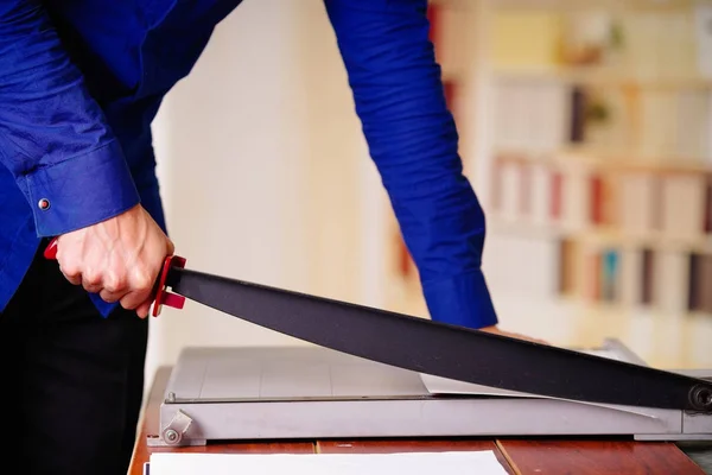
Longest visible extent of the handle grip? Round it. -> 13 cm
